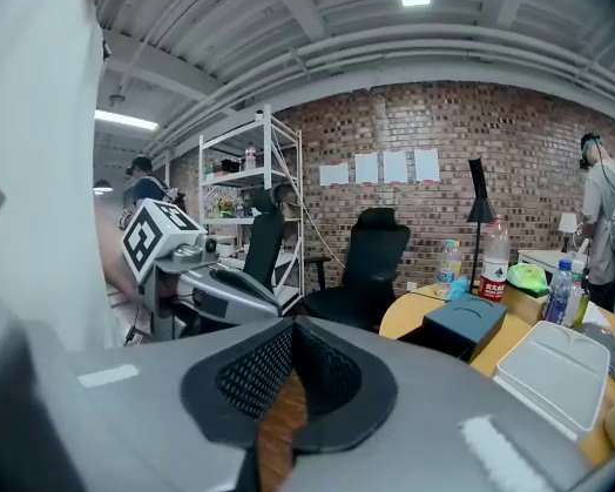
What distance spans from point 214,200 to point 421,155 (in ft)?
8.469

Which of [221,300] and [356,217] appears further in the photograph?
[356,217]

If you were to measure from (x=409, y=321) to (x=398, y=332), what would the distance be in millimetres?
73

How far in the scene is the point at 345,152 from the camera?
5.061 feet

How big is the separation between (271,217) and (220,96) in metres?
1.981

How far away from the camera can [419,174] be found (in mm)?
1319

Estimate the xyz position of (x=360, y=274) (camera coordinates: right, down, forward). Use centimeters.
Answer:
(40.7, 21.6, 133.3)

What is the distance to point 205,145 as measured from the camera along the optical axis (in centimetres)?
147.6

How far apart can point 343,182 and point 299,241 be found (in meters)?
0.725

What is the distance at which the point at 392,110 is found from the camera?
4.203ft

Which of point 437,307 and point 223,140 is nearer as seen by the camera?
point 437,307

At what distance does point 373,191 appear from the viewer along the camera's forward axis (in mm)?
1515

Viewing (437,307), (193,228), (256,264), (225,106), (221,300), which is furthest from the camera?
(225,106)

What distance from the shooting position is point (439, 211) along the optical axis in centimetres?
131.4

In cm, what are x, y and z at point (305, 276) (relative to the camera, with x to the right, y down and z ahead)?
(-1.8, 34.4, 198.8)

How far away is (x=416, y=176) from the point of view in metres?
1.337

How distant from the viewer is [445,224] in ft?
4.309

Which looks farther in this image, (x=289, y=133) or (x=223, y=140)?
(x=289, y=133)

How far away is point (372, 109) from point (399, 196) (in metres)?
0.855

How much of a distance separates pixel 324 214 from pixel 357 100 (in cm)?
118.6

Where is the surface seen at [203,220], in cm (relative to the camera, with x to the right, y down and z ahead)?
(-107.4, -25.9, 164.9)

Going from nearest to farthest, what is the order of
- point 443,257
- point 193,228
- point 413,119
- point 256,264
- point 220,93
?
point 193,228 → point 443,257 → point 256,264 → point 413,119 → point 220,93

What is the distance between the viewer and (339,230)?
172.1 cm
